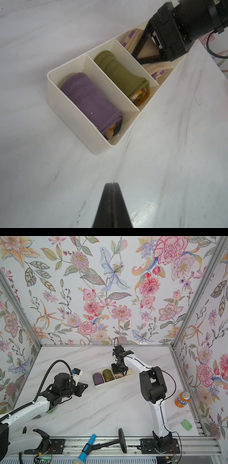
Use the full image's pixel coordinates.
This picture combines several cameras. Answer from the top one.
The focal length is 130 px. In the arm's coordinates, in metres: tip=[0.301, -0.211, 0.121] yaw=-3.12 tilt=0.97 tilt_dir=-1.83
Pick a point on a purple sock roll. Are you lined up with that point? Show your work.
Purple sock roll: pixel (90, 100)
Spot straight below the gripper: (80, 189)
Offset right in the picture ≈ -0.008 m, ignoring height (the point only appears right of the landing spot because of the viewpoint)
Offset up in the picture ≈ 0.102 m
Picture right, in the arm's axes = (cos(yaw), sin(yaw)) = (cos(-3.12), sin(-3.12)) = (-1.000, -0.022)
Picture up, in the arm's axes = (-sin(yaw), cos(yaw)) = (0.022, -1.000)
Move = offset right * picture right + offset up * picture up = -0.008 * (-1.000, -0.022) + 0.102 * (0.022, -1.000) = (0.010, -0.102) m
Goal = tip + move = (0.301, -0.211) + (0.010, -0.102) = (0.311, -0.313) m
Length of the move = sqrt(0.010^2 + (-0.102)^2) = 0.102 m
Lined up (within 0.02 m)? 0.102 >= 0.02, so no
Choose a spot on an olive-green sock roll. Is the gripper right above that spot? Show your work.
Olive-green sock roll: pixel (119, 74)
Spot straight below the gripper: (80, 189)
Offset right in the picture ≈ 0.037 m
Offset up in the picture ≈ 0.159 m
Picture right, in the arm's axes = (cos(yaw), sin(yaw)) = (cos(-3.12), sin(-3.12)) = (-1.000, -0.022)
Picture up, in the arm's axes = (-sin(yaw), cos(yaw)) = (0.022, -1.000)
Move = offset right * picture right + offset up * picture up = 0.037 * (-1.000, -0.022) + 0.159 * (0.022, -1.000) = (-0.034, -0.160) m
Goal = tip + move = (0.301, -0.211) + (-0.034, -0.160) = (0.267, -0.371) m
Length of the move = sqrt((-0.034)^2 + (-0.160)^2) = 0.164 m
Lined up (within 0.02 m)? 0.164 >= 0.02, so no
